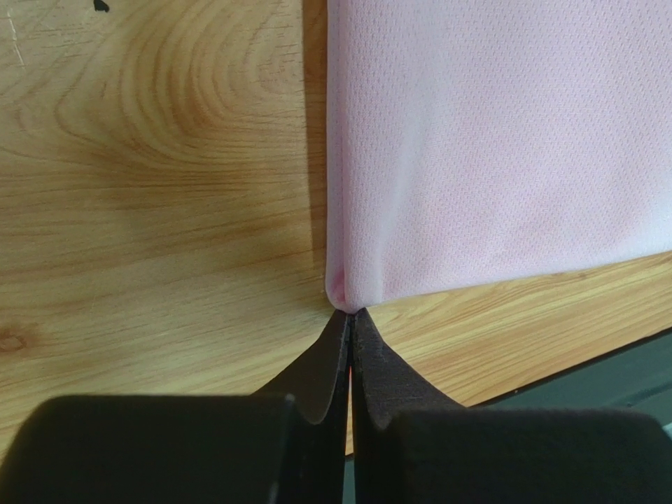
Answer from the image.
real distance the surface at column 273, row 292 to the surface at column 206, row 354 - 3 centimetres
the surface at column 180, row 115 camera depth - 10 centimetres
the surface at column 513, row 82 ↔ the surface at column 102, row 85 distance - 10 centimetres
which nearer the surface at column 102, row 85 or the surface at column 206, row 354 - the surface at column 102, row 85
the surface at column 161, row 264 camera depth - 12 centimetres
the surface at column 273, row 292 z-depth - 14 centimetres
